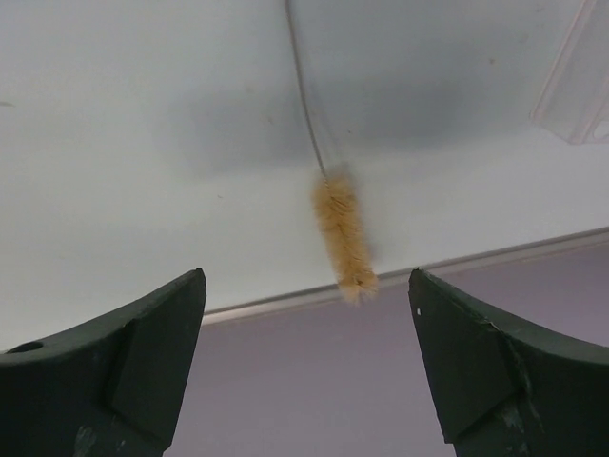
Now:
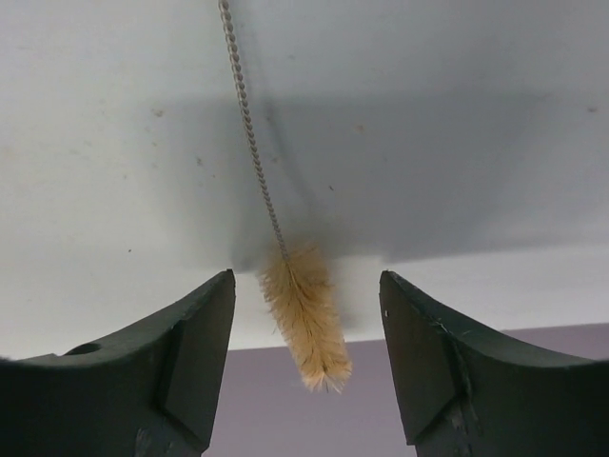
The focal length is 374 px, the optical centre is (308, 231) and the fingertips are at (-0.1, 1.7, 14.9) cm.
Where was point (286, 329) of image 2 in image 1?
[330, 240]
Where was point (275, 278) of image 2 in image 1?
[319, 197]
